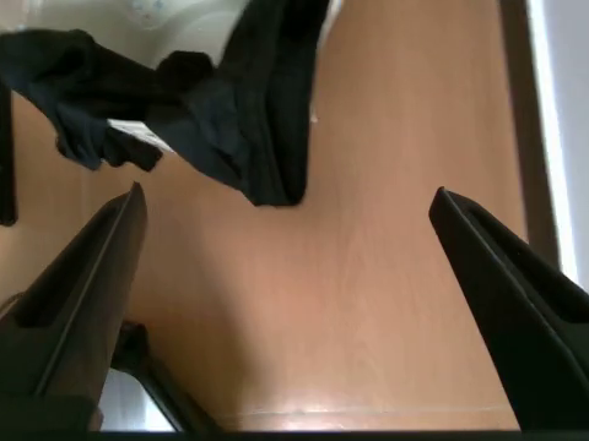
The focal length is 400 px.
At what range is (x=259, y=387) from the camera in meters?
0.76

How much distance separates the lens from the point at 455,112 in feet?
2.48

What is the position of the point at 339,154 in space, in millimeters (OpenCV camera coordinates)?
(83, -123, 764)

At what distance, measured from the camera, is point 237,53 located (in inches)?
16.92

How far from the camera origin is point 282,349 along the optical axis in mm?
755

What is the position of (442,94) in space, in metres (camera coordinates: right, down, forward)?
(0.270, -0.231, 0.760)

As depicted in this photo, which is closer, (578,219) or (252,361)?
(578,219)

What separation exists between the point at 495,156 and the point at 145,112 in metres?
0.60

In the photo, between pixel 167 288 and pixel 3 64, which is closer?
pixel 3 64

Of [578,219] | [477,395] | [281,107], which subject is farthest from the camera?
[477,395]

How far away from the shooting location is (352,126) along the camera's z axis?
0.77m

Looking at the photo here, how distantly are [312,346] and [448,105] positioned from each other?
1.669 ft

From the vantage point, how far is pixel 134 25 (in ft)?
2.31

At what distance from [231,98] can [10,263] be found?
2.270 ft

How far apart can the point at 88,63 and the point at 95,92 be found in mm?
34

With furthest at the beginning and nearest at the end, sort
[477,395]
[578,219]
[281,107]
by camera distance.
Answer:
[477,395]
[578,219]
[281,107]

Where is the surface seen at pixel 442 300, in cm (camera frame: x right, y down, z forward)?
(26.3, 14.4, 74.2)

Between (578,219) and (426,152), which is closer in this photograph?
(578,219)

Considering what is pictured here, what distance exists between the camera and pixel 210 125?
430mm

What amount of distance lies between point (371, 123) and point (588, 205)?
35.6 cm

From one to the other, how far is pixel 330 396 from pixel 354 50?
65.1cm

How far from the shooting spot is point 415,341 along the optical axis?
0.74 metres

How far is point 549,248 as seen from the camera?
2.227 feet
